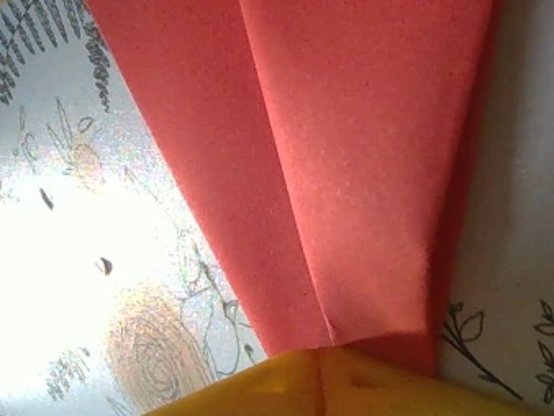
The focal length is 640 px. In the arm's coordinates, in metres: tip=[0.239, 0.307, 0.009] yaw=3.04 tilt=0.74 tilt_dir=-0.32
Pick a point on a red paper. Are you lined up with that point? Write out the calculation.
Red paper: at (294, 22)
Where the gripper would land, going straight down: (327, 375)
Error right in the image ≈ 0.000 m
Error up in the image ≈ 0.052 m
Image right, in the arm's axes = (cos(yaw), sin(yaw)) = (cos(3.04), sin(3.04)) = (-0.995, 0.101)
Image up, in the arm's axes = (-sin(yaw), cos(yaw)) = (-0.101, -0.995)
Move = error right × image right + error up × image up = 0.000 × (-0.995, 0.101) + 0.052 × (-0.101, -0.995) = (-0.005, -0.052) m
New position = tip + move = (0.239, 0.307) + (-0.005, -0.052) = (0.234, 0.255) m
Length of the move = √((-0.005)² + (-0.052)²) = 0.052 m
Lined up (within 0.02 m)? 0.052 ≥ 0.02, so no
